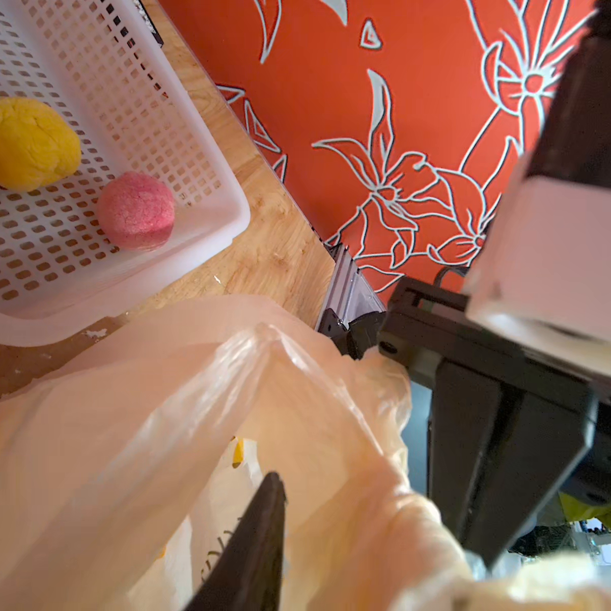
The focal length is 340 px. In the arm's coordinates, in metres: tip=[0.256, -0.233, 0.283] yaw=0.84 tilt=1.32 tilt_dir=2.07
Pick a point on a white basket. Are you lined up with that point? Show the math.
White basket: pixel (15, 261)
Spot straight below the gripper: (7, 548)
Offset right in the image ~ -0.082 m (measured parallel to the ground, though from here the point appears right of the landing spot)
Offset up in the image ~ 0.169 m
Image right, in the arm's axes = (cos(yaw), sin(yaw)) = (cos(0.84), sin(0.84)) = (0.667, 0.745)
Image up, in the arm's axes = (-sin(yaw), cos(yaw)) = (-0.745, 0.667)
Move = offset right * image right + offset up * image up = -0.082 * (0.667, 0.745) + 0.169 * (-0.745, 0.667) = (-0.181, 0.052) m
Target = tip + move = (0.256, -0.233) + (-0.181, 0.052) = (0.075, -0.181) m
Distance to move = sqrt((-0.181)**2 + 0.052**2) = 0.188 m
Lined up (within 0.02 m)? 0.188 >= 0.02, so no
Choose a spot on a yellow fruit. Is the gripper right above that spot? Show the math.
Yellow fruit: pixel (21, 143)
Spot straight below the gripper: (7, 548)
Offset right in the image ~ -0.120 m (measured parallel to the ground, though from here the point appears right of the landing spot)
Offset up in the image ~ 0.219 m
Image right, in the arm's axes = (cos(yaw), sin(yaw)) = (cos(0.84), sin(0.84)) = (0.667, 0.745)
Image up, in the arm's axes = (-sin(yaw), cos(yaw)) = (-0.745, 0.667)
Move = offset right * image right + offset up * image up = -0.120 * (0.667, 0.745) + 0.219 * (-0.745, 0.667) = (-0.243, 0.057) m
Target = tip + move = (0.256, -0.233) + (-0.243, 0.057) = (0.013, -0.176) m
Distance to move = sqrt((-0.243)**2 + 0.057**2) = 0.250 m
Lined up (within 0.02 m)? 0.250 >= 0.02, so no
